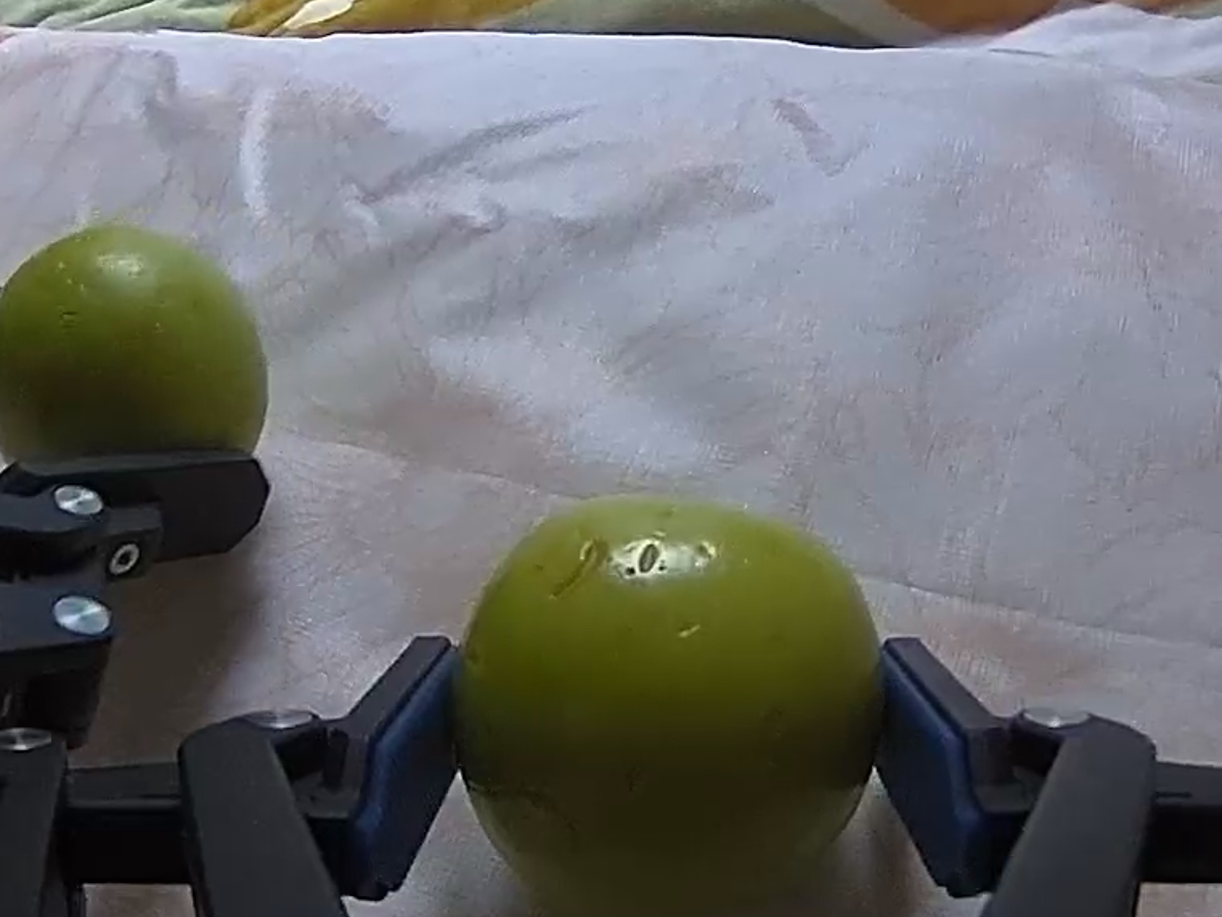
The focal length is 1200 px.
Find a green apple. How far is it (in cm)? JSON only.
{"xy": [663, 684], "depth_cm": 11.6}
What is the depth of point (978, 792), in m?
0.097
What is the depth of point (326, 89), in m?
0.296
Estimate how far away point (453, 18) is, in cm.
62.6
